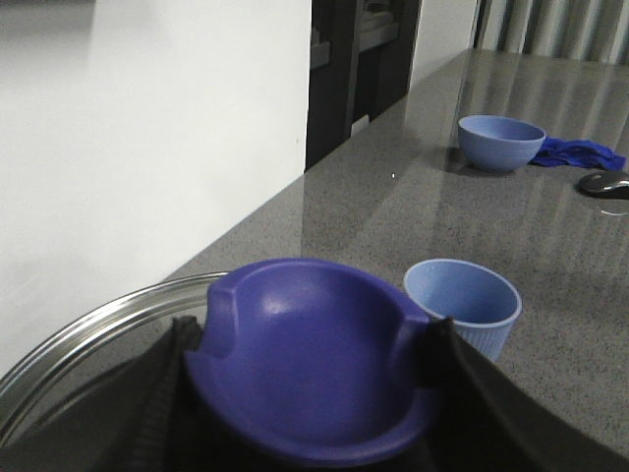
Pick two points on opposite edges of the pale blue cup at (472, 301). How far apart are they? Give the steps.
Physical size ~ 8.1 cm
Opposite edges: (418, 263), (511, 328)
Size in the image = sqrt((511 - 418)**2 + (328 - 263)**2) = 113 px
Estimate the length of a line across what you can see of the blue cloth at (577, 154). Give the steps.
Physical size ~ 5.1 cm
Opposite edges: (577, 166), (579, 140)
Size in the image = sqrt((579 - 577)**2 + (166 - 140)**2) = 26 px
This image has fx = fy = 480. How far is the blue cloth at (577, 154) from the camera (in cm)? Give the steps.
Depth = focal length * physical size / size in the image = 480 * 5.1 / 26 = 94.2 cm
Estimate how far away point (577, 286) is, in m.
0.559
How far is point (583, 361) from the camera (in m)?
0.450
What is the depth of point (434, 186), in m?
0.786
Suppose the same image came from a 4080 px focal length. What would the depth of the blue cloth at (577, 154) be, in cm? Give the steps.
Depth = focal length * physical size / size in the image = 4080 * 5.1 / 26 = 800.3 cm
